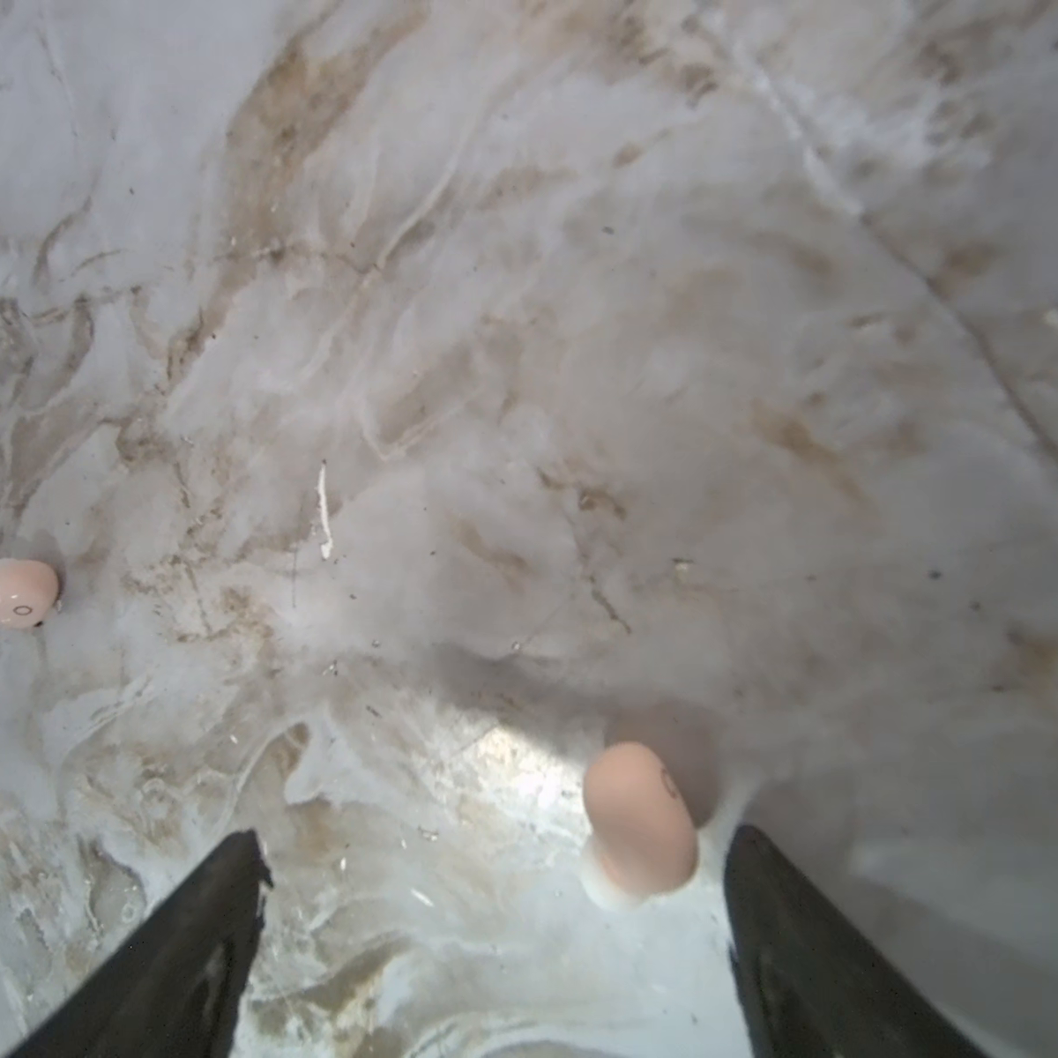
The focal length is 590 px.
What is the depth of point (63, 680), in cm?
18.3
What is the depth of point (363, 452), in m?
0.12
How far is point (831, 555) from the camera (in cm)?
8.5
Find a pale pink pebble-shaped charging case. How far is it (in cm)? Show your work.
Location: (21, 582)
Edge pixels: (20, 560), (20, 629)
Size in pixels = 629 − 560 = 69 px
Physical size ≈ 1.9 cm
Depth = focal length × physical size ÷ size in pixels = 590 × 1.9 ÷ 69 = 16.2 cm
